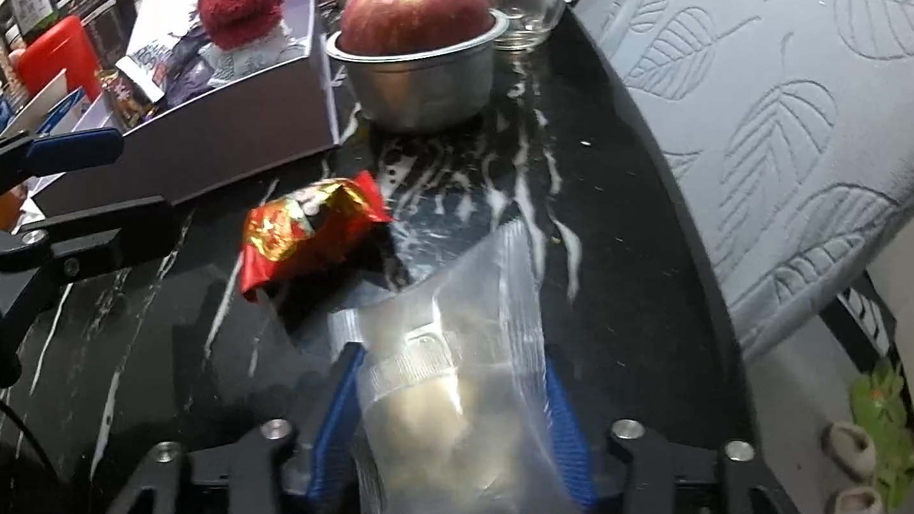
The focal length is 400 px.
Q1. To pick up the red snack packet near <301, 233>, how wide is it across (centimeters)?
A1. 3.2 cm

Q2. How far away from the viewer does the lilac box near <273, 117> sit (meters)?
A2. 0.185 m

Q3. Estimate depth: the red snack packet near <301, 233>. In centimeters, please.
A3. 13.3 cm

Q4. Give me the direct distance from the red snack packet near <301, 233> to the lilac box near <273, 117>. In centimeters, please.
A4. 9.1 cm

